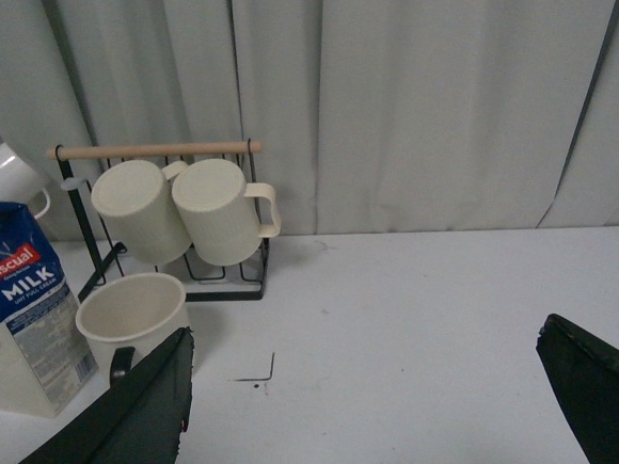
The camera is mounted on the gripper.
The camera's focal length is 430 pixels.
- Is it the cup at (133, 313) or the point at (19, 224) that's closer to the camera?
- The point at (19, 224).
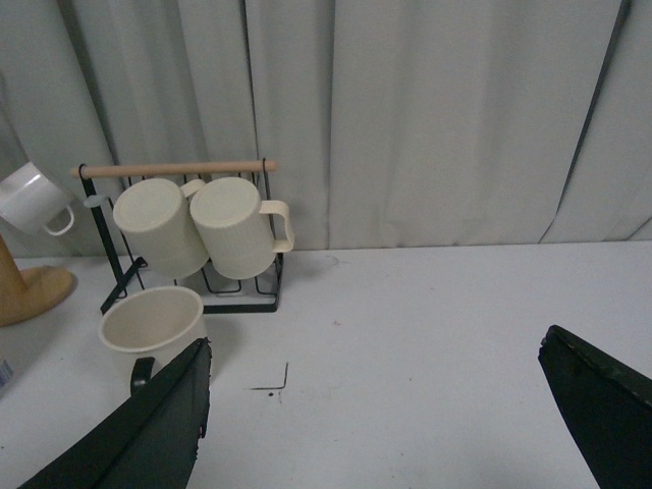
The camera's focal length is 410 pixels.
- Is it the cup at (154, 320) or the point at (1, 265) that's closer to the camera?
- The cup at (154, 320).
